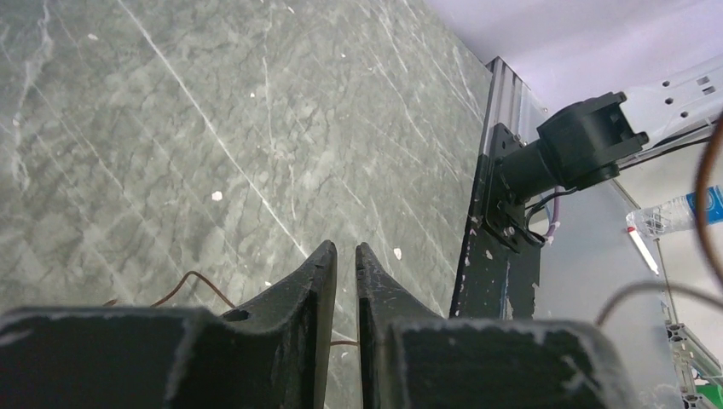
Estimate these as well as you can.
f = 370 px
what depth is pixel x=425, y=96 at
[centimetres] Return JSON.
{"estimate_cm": 45.6}

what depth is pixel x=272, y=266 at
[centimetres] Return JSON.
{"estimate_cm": 25.3}

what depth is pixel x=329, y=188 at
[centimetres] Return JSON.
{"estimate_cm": 30.9}

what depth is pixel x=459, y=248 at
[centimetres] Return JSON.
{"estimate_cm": 38.2}

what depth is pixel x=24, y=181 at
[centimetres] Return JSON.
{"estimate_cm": 18.9}

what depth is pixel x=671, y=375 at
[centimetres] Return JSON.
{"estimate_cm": 58.4}

